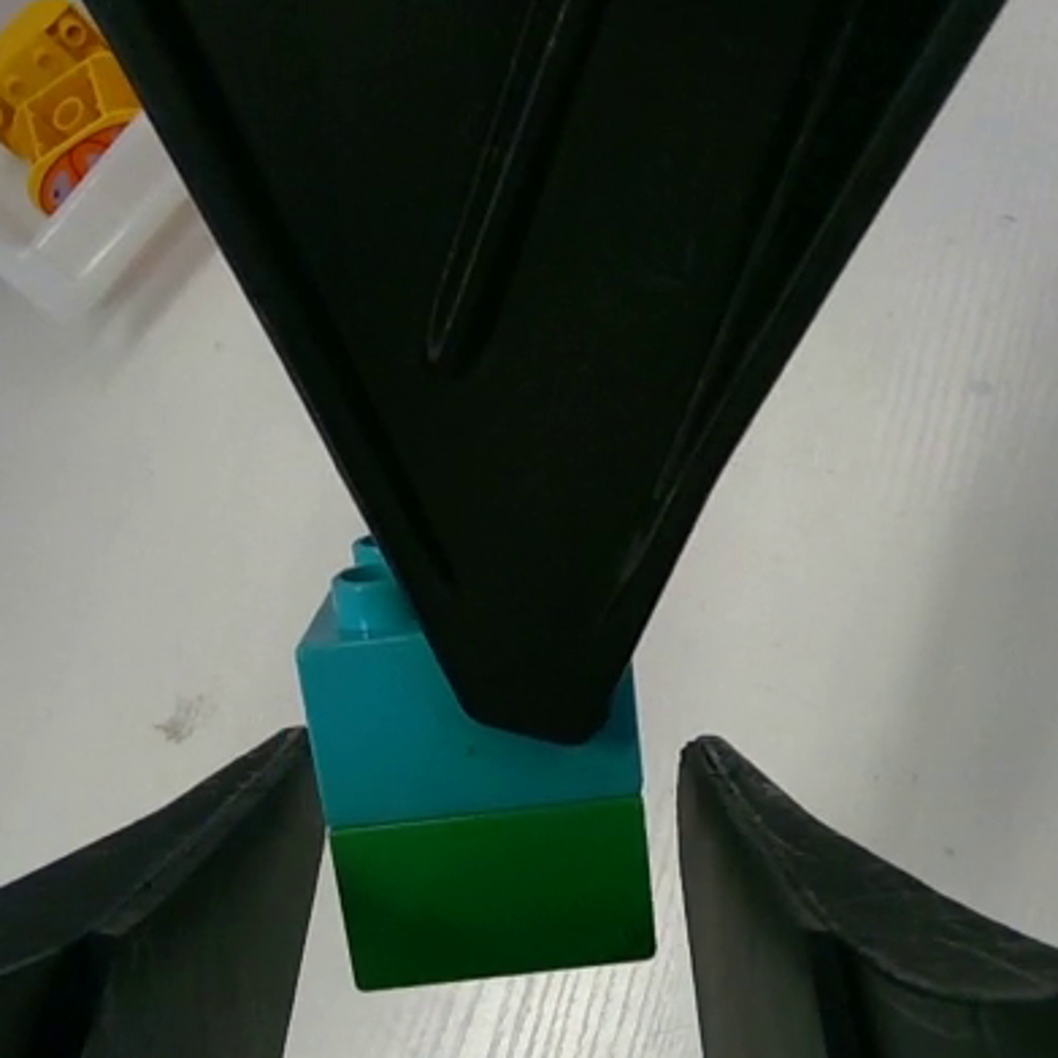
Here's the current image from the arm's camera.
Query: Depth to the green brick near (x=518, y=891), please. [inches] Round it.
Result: It's about 4 inches away.
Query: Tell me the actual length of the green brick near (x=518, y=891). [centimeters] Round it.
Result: I'd put the green brick near (x=518, y=891) at 3 centimeters.
